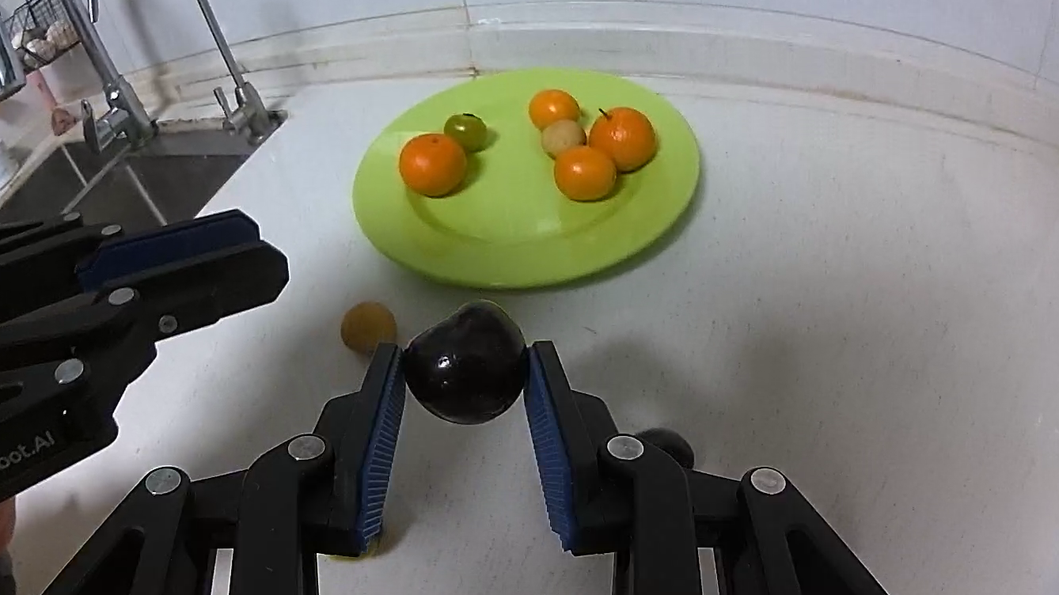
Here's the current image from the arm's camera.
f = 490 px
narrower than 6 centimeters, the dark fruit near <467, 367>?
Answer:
Yes.
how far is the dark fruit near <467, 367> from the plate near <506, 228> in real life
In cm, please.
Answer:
18
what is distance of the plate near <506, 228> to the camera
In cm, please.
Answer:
28
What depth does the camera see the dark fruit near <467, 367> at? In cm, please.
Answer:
11
